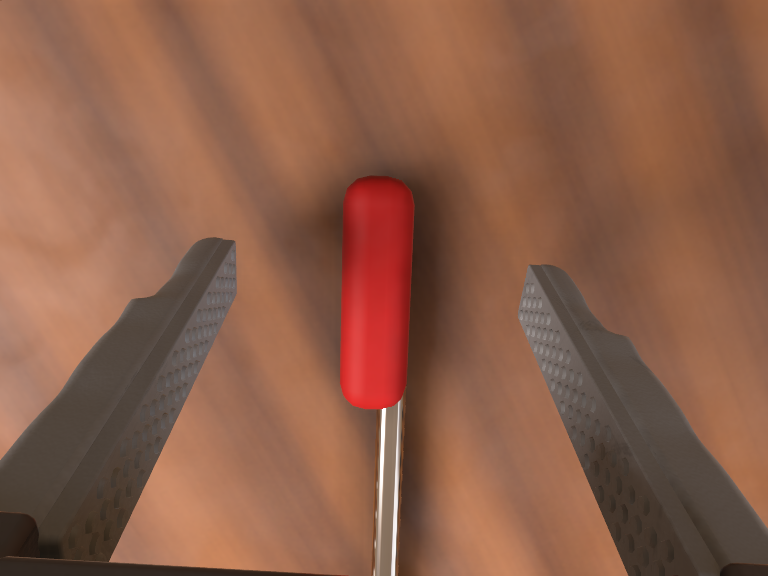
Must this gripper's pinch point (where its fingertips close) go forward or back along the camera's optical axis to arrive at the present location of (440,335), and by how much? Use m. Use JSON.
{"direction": "forward", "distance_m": 0.030}

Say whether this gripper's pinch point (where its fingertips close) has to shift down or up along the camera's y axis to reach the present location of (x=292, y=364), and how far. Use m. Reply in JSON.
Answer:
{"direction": "down", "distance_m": 0.028}

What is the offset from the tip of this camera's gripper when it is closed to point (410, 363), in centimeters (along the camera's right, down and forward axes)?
(1.0, 2.8, 3.2)

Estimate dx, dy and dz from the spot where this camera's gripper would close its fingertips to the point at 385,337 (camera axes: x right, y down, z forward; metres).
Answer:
(0.001, 0.017, 0.007)

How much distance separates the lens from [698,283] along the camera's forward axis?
0.200 meters

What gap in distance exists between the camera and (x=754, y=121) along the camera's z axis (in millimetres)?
189

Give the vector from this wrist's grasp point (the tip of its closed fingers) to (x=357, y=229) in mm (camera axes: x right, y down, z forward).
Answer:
(-7, -14, 1)

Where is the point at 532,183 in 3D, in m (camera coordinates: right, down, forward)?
(0.047, -0.033, 0.189)

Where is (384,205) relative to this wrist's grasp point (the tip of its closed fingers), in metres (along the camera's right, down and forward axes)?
(0.001, -0.021, -0.001)

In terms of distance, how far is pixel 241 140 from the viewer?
181 millimetres

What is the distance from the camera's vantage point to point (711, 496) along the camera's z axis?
0.291 ft

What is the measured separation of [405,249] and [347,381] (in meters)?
0.044

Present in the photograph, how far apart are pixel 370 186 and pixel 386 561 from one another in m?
0.124

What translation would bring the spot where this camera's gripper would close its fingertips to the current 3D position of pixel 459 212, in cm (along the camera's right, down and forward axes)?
(2.5, -2.1, 2.2)

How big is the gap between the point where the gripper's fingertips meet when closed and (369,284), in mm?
5

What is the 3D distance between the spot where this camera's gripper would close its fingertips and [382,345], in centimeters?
2.1

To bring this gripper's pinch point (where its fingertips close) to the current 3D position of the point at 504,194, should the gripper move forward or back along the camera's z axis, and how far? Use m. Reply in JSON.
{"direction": "forward", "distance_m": 0.021}

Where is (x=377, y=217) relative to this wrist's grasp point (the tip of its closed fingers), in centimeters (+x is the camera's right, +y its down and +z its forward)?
(-0.1, -1.7, 0.0)

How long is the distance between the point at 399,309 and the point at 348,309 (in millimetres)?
15

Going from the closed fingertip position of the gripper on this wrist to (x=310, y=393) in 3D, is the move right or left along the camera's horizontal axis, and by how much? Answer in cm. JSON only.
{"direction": "left", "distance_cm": 2.4}
